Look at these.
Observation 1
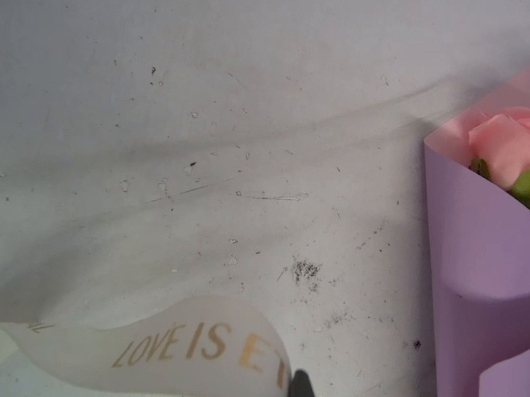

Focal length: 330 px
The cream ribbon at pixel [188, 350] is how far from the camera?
3.4 in
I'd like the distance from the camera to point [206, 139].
7.7 in
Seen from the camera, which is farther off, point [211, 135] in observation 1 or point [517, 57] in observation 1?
point [517, 57] in observation 1
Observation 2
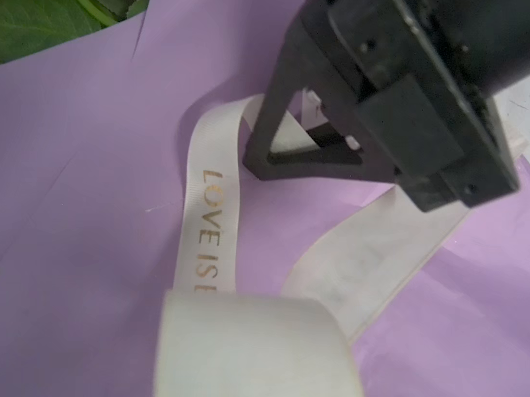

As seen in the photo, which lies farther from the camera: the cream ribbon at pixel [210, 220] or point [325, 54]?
the cream ribbon at pixel [210, 220]
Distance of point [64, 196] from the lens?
6.3 in
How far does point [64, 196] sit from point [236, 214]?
3.2 in
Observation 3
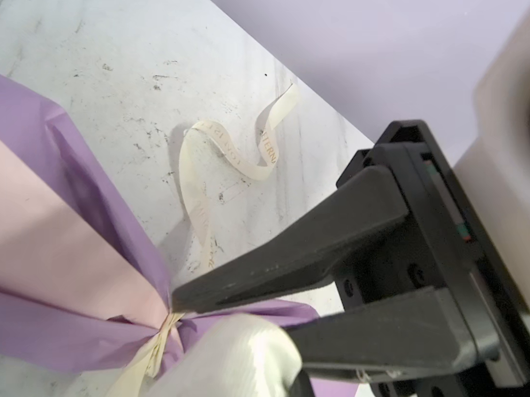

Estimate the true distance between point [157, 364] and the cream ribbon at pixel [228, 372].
6.8 in
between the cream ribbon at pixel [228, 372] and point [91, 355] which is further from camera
point [91, 355]
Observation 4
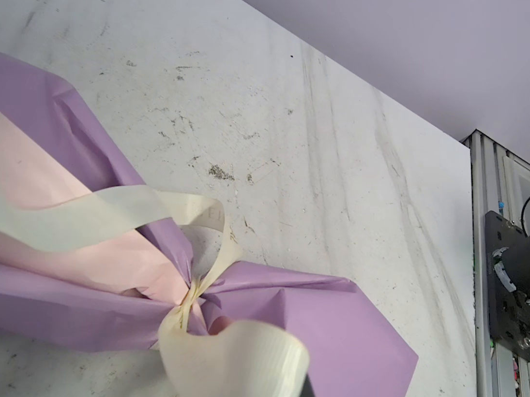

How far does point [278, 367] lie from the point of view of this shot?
3.2 in
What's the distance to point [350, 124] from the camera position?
19.1 in
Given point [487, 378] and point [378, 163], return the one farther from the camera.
point [378, 163]
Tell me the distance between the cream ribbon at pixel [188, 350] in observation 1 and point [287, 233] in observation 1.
4.9 in
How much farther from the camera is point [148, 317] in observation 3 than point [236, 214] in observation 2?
2.6 in
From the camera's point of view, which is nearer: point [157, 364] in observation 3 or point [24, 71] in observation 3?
point [157, 364] in observation 3
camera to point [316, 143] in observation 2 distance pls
5.8 in
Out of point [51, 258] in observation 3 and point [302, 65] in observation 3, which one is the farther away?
point [302, 65] in observation 3
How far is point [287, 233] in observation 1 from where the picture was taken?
8.0 in
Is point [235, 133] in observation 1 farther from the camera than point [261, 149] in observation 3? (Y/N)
N
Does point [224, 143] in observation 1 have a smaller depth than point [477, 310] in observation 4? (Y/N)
Y
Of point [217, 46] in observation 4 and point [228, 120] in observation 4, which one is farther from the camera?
point [217, 46] in observation 4
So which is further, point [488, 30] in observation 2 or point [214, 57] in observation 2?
point [214, 57] in observation 2
